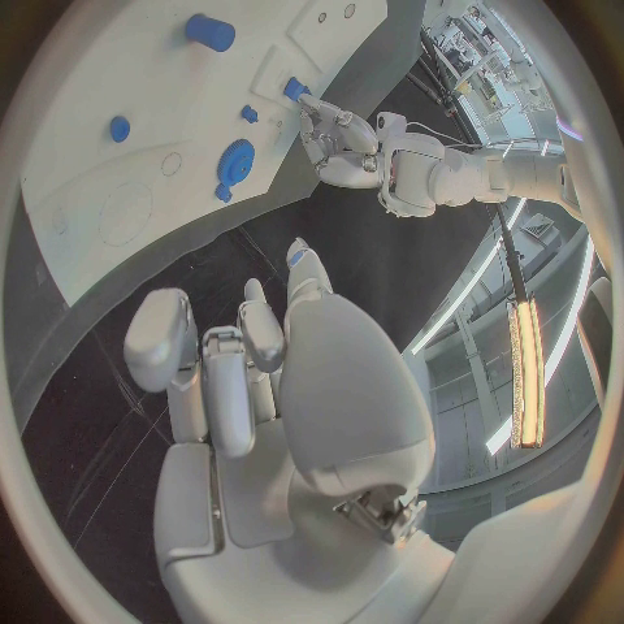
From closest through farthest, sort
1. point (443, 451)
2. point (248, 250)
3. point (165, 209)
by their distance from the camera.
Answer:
point (165, 209) → point (248, 250) → point (443, 451)

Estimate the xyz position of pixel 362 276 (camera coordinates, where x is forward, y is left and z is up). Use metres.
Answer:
(1.059, -0.353, 0.180)

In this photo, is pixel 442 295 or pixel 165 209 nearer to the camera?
pixel 165 209

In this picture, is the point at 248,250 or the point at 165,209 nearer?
the point at 165,209

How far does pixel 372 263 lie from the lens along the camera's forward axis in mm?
1020

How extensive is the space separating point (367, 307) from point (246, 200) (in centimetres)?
97.1

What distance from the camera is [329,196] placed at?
0.879 m

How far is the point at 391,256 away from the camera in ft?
3.242

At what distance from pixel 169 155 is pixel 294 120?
0.225 meters

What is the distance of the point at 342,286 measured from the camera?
1.099m

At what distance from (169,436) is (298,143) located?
85.1cm

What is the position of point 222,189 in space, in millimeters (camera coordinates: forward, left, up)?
(223, 125, 149)

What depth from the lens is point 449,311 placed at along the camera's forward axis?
1879mm

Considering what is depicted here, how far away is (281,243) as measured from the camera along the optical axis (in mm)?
1008

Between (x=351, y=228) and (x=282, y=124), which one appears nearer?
(x=282, y=124)

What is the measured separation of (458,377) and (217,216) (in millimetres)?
3298

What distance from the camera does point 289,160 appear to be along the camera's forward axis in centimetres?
35.3

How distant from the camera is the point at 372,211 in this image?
2.925ft

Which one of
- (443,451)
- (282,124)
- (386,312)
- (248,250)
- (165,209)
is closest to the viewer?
(165,209)

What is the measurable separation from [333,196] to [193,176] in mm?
854

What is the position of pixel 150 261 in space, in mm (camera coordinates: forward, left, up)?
(196, 232, 60)

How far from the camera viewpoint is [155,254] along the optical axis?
19.8 cm

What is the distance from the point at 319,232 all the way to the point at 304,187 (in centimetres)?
37.7
